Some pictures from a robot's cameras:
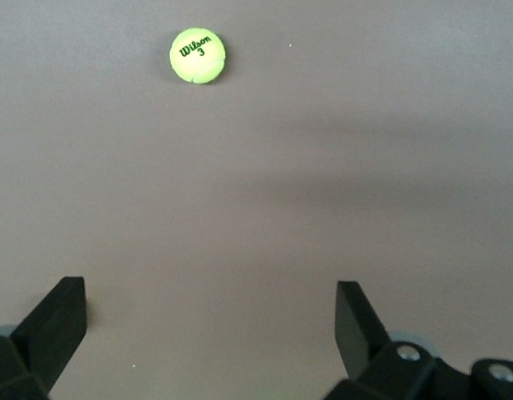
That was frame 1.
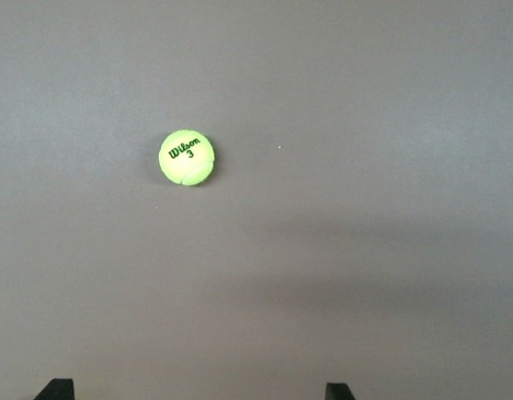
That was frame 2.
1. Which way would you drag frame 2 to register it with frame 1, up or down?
Up
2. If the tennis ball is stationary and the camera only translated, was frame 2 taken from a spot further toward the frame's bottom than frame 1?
No
